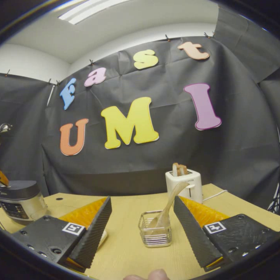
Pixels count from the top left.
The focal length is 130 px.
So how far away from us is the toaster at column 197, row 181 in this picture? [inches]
about 16.7 in
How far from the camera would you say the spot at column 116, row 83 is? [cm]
about 88.8 cm
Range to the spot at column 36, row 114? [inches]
about 40.4 in
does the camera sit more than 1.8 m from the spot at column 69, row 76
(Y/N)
N
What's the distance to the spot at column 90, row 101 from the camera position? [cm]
about 94.7 cm
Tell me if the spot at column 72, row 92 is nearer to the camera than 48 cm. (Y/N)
N
